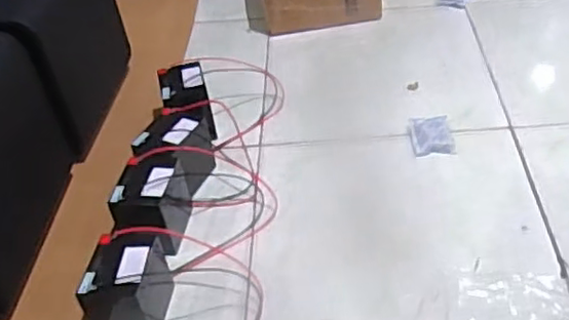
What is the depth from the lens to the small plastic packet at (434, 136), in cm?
102.2
